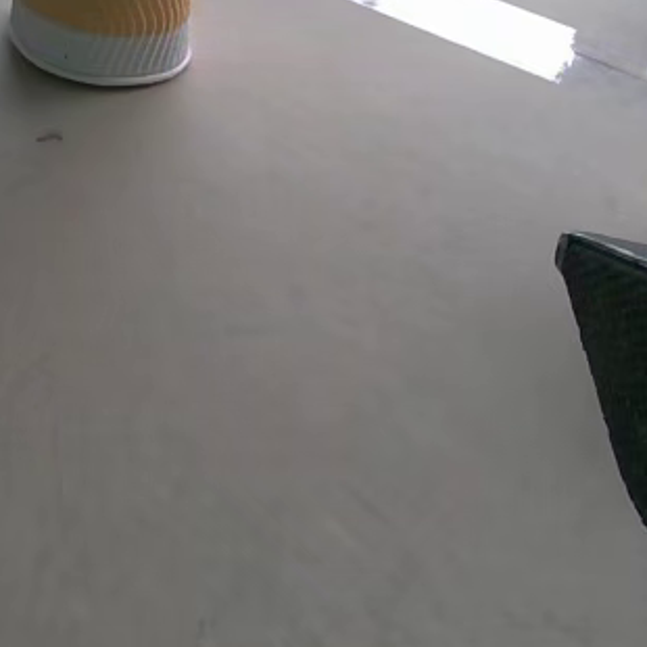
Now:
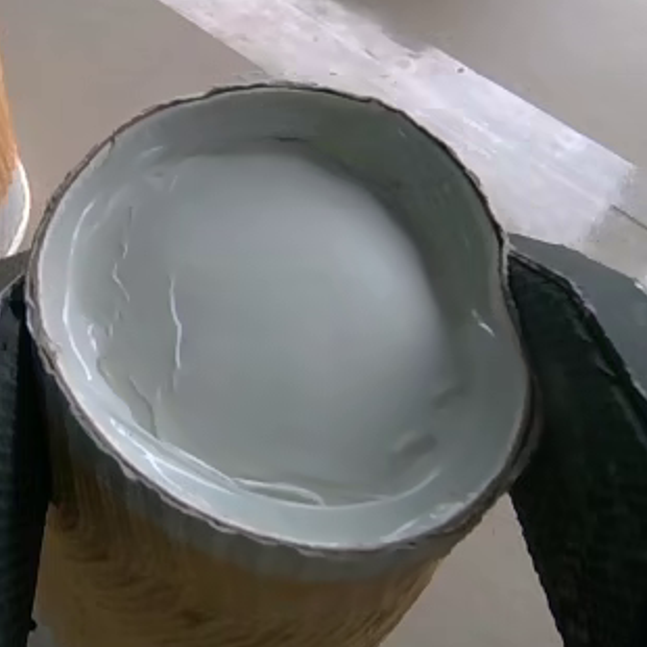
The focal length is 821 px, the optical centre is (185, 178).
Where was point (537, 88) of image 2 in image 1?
out of view
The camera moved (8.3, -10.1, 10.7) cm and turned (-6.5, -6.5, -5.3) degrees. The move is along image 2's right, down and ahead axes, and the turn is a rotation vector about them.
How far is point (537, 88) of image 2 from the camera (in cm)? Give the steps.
Match in image 1: out of view, so can't triangulate
Depth by eye ≈ 27.3 cm
